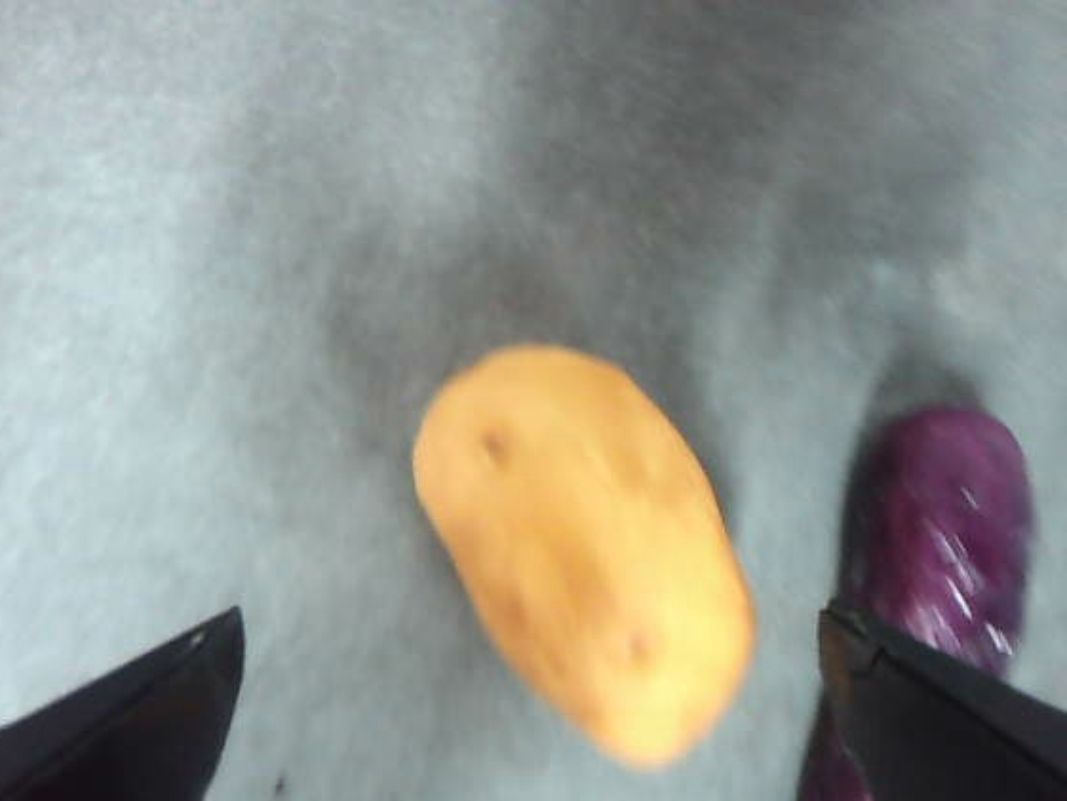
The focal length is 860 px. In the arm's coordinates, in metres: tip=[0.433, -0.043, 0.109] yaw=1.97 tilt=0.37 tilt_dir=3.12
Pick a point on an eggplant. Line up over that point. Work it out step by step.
Eggplant: at (929, 562)
Where the gripper would land: (498, 584)
Offset right in the picture ≈ 0.105 m
Offset up in the picture ≈ 0.000 m
Picture right, in the arm's axes = (cos(yaw), sin(yaw)) = (cos(1.97), sin(1.97)) = (-0.389, 0.921)
Picture up, in the arm's axes = (-sin(yaw), cos(yaw)) = (-0.921, -0.389)
Move = offset right * picture right + offset up * picture up = 0.105 * (-0.389, 0.921) + 0.000 * (-0.921, -0.389) = (-0.041, 0.097) m
New position = tip + move = (0.433, -0.043) + (-0.041, 0.097) = (0.392, 0.054) m
Distance to move = sqrt((-0.041)^2 + 0.097^2) = 0.105 m
Lined up to begin with (within 0.02 m)? 0.105 >= 0.02, so no
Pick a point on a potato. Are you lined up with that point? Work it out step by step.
Potato: at (581, 547)
Where the gripper would land: (498, 584)
Offset right in the picture ≈ 0.016 m
Offset up in the picture ≈ 0.009 m
Picture right, in the arm's axes = (cos(yaw), sin(yaw)) = (cos(1.97), sin(1.97)) = (-0.389, 0.921)
Picture up, in the arm's axes = (-sin(yaw), cos(yaw)) = (-0.921, -0.389)
Move = offset right * picture right + offset up * picture up = 0.016 * (-0.389, 0.921) + 0.009 * (-0.921, -0.389) = (-0.015, 0.011) m
New position = tip + move = (0.433, -0.043) + (-0.015, 0.011) = (0.418, -0.032) m
Distance to move = sqrt((-0.015)^2 + 0.011^2) = 0.019 m
Lined up (within 0.02 m)? 0.019 < 0.02, so yes
